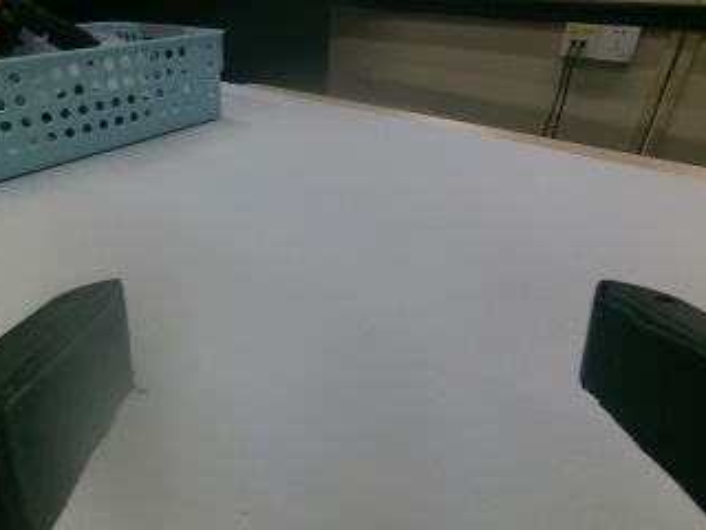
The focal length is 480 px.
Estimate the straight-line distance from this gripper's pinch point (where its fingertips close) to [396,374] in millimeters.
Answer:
91

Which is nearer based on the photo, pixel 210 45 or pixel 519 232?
pixel 519 232

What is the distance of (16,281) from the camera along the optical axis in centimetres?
23.2

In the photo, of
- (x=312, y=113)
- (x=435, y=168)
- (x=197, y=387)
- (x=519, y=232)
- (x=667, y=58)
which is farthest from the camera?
(x=667, y=58)

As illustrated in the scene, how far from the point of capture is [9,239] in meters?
0.27

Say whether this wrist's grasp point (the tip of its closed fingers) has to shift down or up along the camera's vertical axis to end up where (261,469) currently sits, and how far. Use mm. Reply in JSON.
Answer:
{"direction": "down", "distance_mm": 60}

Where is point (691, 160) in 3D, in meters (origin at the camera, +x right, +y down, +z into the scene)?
(0.864, -0.269, 1.299)

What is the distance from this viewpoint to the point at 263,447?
161 millimetres

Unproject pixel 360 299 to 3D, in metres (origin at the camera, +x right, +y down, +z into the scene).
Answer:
(0.003, 0.017, 0.235)

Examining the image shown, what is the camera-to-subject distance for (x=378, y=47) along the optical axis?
162.2 cm

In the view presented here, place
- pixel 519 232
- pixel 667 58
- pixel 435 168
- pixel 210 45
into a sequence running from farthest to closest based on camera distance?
pixel 667 58 > pixel 210 45 > pixel 435 168 > pixel 519 232

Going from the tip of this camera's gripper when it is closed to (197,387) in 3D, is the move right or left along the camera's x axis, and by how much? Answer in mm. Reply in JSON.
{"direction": "left", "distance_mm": 60}

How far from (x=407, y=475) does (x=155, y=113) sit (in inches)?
15.35

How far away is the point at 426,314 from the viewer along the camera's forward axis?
0.742 feet

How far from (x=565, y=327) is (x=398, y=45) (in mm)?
1550

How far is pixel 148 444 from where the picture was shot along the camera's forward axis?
0.16 meters

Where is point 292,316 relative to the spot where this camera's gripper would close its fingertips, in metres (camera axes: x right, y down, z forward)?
(-0.027, 0.018, 0.107)

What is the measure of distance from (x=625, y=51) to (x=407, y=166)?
3.825ft

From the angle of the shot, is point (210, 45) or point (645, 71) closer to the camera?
point (210, 45)

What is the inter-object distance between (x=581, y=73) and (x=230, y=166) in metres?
1.27

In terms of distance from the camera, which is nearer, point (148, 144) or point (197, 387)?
point (197, 387)

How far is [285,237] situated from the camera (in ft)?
0.93

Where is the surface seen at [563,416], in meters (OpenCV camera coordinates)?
(0.076, 0.055, 0.180)

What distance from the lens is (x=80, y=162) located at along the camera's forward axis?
0.37 meters

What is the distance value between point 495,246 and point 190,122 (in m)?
0.33

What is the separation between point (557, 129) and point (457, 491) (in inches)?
57.78

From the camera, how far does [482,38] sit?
1.43m
